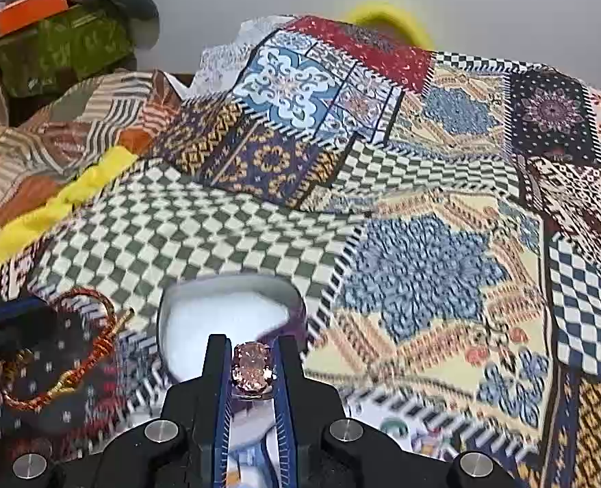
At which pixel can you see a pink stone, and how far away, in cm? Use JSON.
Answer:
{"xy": [254, 372], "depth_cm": 11.7}

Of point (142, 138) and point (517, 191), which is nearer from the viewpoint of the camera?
point (517, 191)

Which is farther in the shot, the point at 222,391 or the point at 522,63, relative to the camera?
the point at 522,63

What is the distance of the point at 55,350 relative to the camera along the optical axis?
10.64 inches

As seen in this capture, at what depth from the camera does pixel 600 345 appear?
0.26 metres

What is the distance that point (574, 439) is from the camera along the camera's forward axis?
0.20 meters

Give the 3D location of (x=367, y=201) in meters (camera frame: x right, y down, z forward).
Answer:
(0.067, -0.042, 0.418)

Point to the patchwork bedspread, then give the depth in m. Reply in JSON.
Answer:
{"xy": [429, 217], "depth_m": 0.365}

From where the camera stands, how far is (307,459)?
0.243ft

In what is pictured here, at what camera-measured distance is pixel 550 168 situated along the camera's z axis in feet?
1.63

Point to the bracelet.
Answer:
(79, 339)

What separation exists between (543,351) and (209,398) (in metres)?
0.25

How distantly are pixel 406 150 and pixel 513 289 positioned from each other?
0.27 meters

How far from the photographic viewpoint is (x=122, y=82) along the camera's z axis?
3.171ft

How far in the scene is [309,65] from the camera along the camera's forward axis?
1.807ft

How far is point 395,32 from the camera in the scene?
1.19 meters

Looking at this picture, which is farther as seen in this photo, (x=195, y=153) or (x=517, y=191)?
(x=195, y=153)

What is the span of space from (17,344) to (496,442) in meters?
0.24

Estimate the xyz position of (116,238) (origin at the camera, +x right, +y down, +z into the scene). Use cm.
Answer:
(-16.2, -0.5, 35.0)

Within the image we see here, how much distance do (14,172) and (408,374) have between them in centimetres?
83.4
